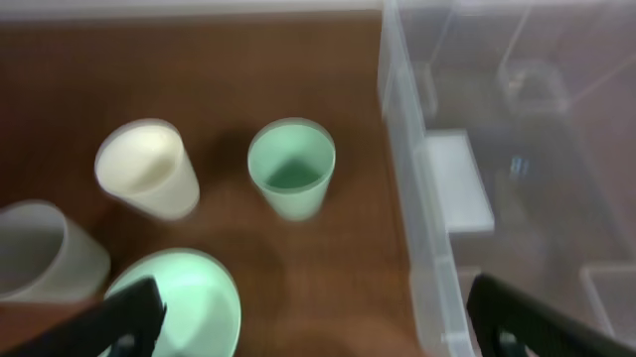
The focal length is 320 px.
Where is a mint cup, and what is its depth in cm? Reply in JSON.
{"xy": [292, 148], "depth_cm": 33.2}
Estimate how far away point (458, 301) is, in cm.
17.5
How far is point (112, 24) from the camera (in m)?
0.524
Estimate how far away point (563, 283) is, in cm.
31.5
